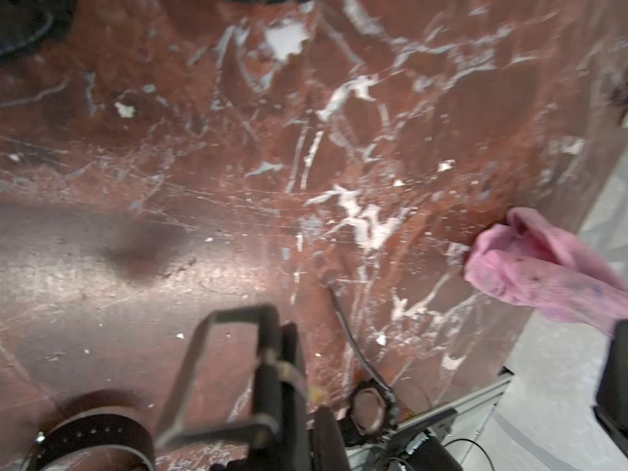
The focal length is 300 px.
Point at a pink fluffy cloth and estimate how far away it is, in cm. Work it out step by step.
Pixel: (531, 264)
Opposite edges: (559, 321), (590, 248)
Apparent size = √((590 - 559)² + (321 - 248)²) = 79 px
Physical size ≈ 7.1 cm
Depth = focal length × physical size / apparent size = 300 × 7.1 / 79 = 27.0 cm
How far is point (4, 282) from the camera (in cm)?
12.3
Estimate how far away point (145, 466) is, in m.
0.177
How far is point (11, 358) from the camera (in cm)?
13.5
